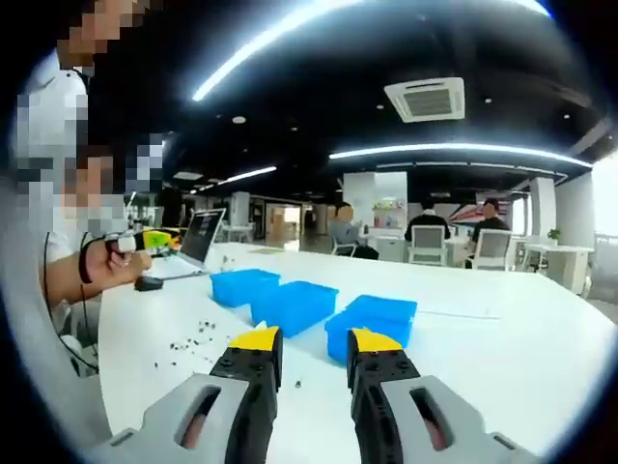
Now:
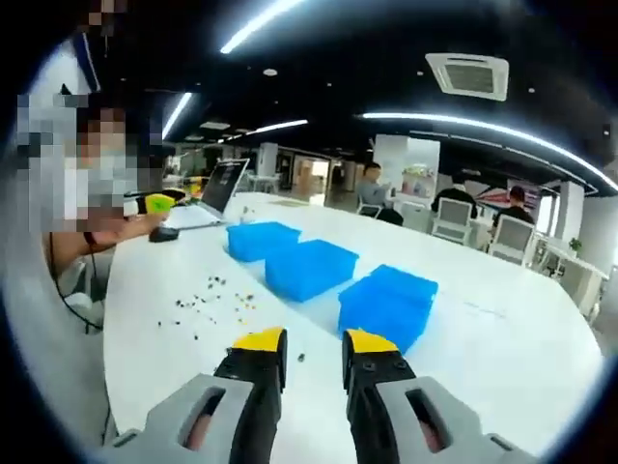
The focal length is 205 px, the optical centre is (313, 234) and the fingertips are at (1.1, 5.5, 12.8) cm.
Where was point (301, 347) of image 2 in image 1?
[298, 375]
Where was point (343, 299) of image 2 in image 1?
[329, 328]
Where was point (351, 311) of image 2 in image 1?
[338, 338]
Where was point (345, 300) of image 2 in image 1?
[331, 329]
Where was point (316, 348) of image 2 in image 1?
[310, 375]
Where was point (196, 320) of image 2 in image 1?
[191, 360]
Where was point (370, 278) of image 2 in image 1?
[351, 308]
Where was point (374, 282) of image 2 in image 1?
[356, 311]
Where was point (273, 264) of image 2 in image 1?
[259, 306]
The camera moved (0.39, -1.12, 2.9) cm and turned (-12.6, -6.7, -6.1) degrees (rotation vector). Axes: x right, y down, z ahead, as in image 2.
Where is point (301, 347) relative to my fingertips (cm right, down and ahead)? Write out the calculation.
Same point in image 1: (298, 375)
Lens distortion: too large to triangulate
Depth by eye ≈ 22.7 cm
Right of the camera ≈ -1.4 cm
Down from the camera ≈ 14.2 cm
From the fingertips = (right, down, depth) − fingertips = (-1.4, 14.2, 22.7) − (1.1, 5.5, 12.8) = (-2.5, 8.7, 9.9) cm
Between the fingers? no
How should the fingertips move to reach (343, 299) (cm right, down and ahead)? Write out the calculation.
Same point in image 1: (329, 328)
Lens distortion: too large to triangulate
Depth by eye ≈ 26.0 cm
Right of the camera ≈ 4.0 cm
Down from the camera ≈ 8.6 cm
From the fingertips = (right, down, depth) − fingertips = (4.0, 8.6, 26.0) − (1.1, 5.5, 12.8) = (2.9, 3.1, 13.2) cm
Between the fingers? no
